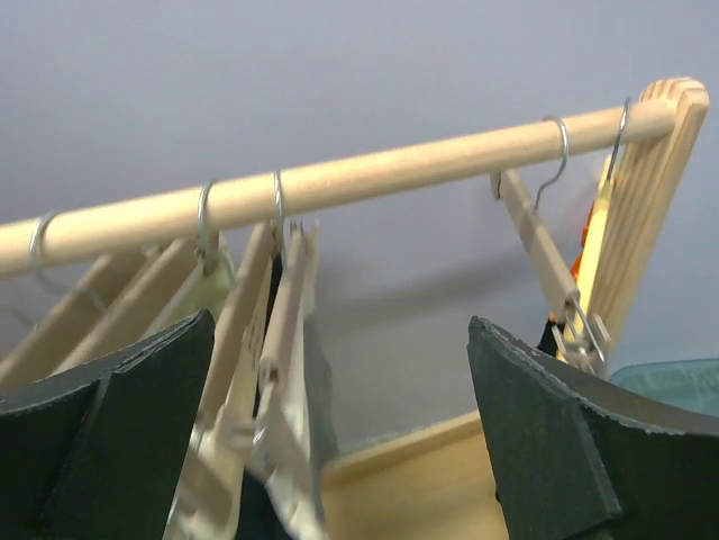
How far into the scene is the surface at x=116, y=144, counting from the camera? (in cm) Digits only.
43.3
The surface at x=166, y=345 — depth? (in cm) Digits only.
11.3
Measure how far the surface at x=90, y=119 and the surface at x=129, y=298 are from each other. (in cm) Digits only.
21.8
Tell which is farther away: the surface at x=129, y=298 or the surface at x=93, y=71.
surface at x=93, y=71
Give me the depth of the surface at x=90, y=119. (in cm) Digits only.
41.6
